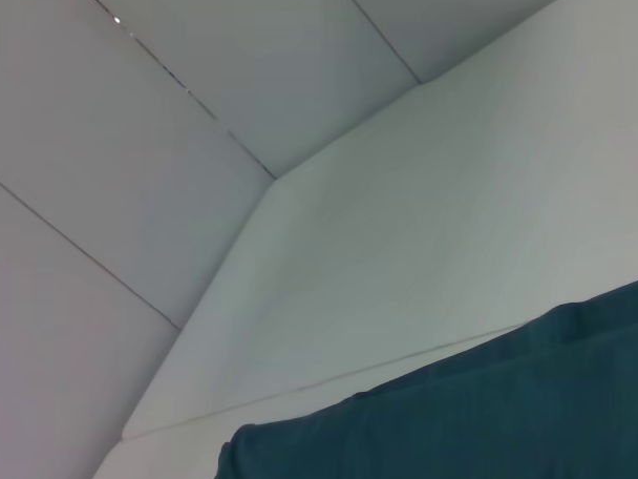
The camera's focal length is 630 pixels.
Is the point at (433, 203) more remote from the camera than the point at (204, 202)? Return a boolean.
false
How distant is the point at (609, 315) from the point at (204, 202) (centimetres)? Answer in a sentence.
That's roughly 86.6 centimetres.
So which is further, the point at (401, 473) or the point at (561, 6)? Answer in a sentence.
That's the point at (561, 6).
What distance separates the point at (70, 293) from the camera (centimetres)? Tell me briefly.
95.2 centimetres, roughly.
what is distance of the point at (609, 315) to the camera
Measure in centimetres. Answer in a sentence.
It's about 39.7 centimetres away.
